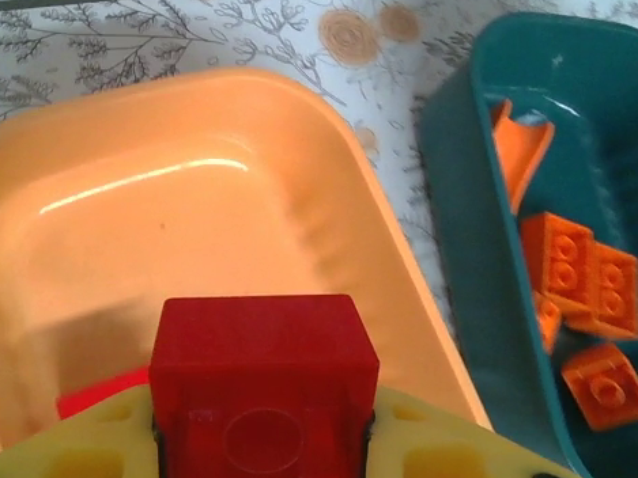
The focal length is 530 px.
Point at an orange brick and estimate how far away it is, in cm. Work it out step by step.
Position in the image: (604, 383)
Endpoints: (579, 405), (635, 375)
Apparent span = sqrt((635 - 579)**2 + (405 - 375)**2) = 64 px
True span ~ 3.2 cm
Distance from the camera = focal length * true span / apparent span = 530 * 3.2 / 64 = 26.5 cm
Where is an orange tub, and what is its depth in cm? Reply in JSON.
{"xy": [221, 182], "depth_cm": 25.9}
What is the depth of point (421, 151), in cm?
31.1
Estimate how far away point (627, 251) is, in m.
0.333
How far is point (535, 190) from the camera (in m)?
0.327
